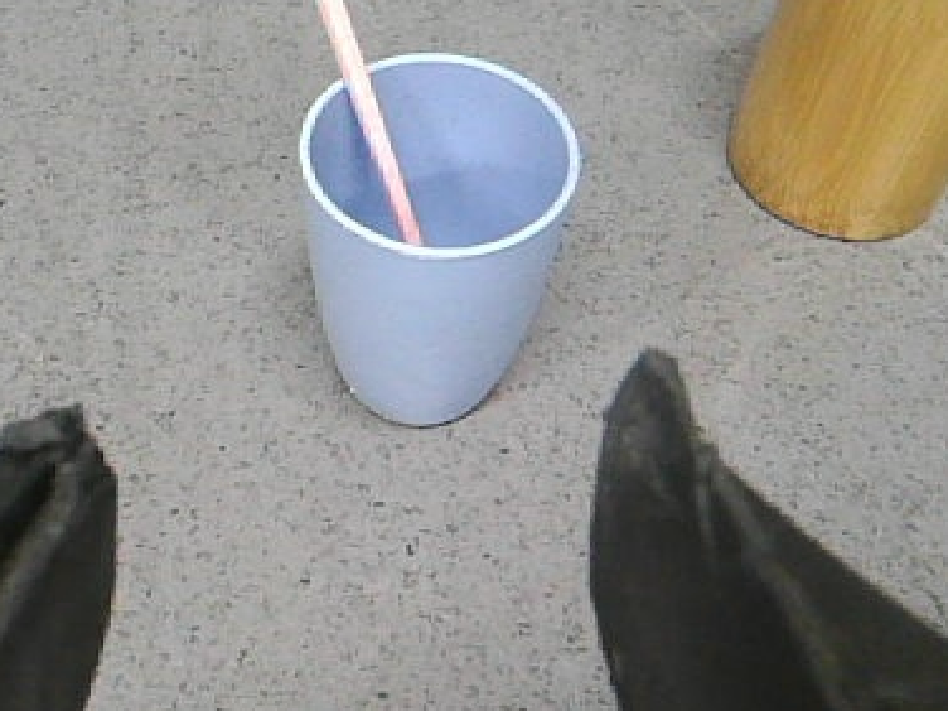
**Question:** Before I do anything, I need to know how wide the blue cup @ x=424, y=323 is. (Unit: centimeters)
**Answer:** 6.9 cm

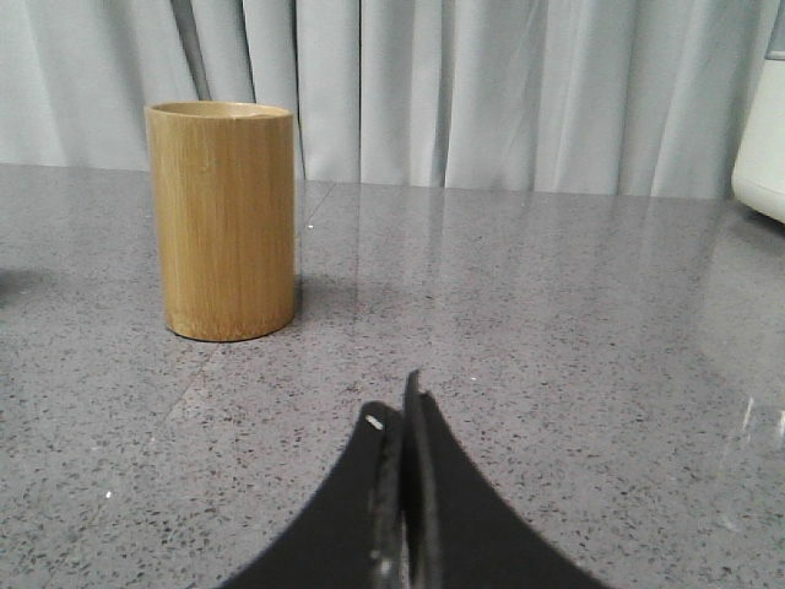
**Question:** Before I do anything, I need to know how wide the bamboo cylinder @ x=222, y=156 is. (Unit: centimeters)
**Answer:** 7.7 cm

